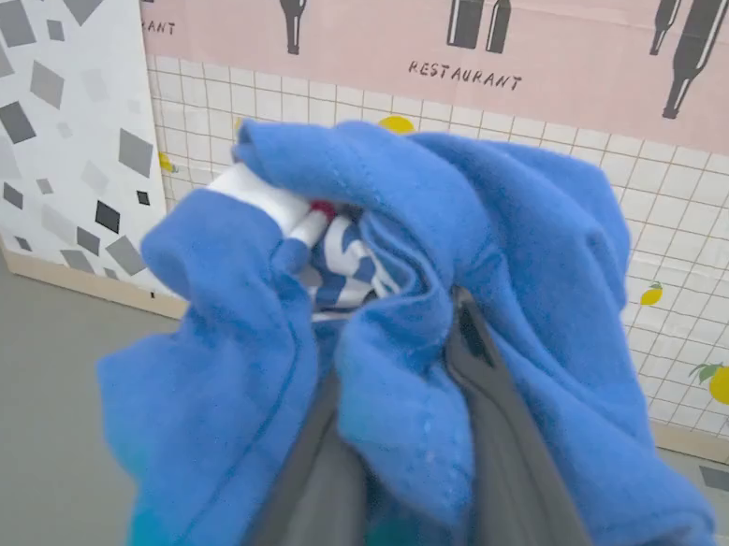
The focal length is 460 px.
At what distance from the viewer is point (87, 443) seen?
34.71 inches

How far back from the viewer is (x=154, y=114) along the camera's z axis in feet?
2.886

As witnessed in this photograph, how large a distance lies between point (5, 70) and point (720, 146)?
1303 mm

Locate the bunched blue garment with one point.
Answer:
(540, 258)

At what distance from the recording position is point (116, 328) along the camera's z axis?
1.147m

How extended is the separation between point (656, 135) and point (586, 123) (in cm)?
10.3

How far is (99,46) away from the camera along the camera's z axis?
2.761 ft

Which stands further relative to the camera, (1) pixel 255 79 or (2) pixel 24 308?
(2) pixel 24 308

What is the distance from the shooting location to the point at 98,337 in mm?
1118

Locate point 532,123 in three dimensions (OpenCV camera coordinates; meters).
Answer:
(0.263, -0.233, 0.685)

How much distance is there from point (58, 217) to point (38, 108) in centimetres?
26.0

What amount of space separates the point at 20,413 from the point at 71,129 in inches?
22.78

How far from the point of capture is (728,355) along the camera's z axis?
30.13 inches

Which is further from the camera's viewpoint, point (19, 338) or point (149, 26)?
point (19, 338)

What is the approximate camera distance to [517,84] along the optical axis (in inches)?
26.13

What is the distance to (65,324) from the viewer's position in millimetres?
1146

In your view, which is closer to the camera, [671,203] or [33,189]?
[671,203]

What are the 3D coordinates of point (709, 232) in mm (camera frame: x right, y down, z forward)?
(554, -66, 679)
